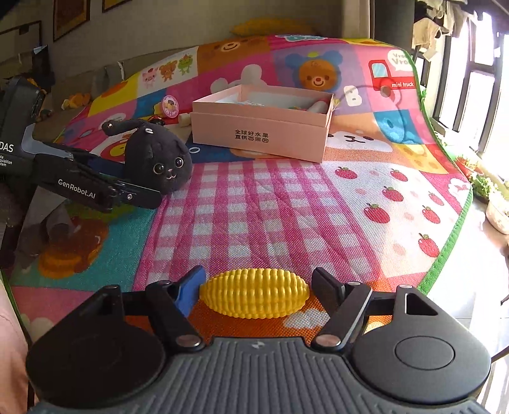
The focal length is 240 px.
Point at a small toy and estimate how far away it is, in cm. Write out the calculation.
Location: (250, 294)
Edges: (254, 268), (254, 318)
Apparent size = 318 − 268 = 50 px
Physical size ≈ 2.5 cm
Depth = focal length × physical size / apparent size = 240 × 2.5 / 50 = 12.0 cm
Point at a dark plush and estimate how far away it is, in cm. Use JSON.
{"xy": [158, 160], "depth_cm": 20.5}
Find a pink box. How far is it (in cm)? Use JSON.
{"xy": [276, 130], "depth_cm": 29.6}
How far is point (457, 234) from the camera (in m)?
0.215
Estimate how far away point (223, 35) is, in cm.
107.0
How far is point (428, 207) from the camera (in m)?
0.245
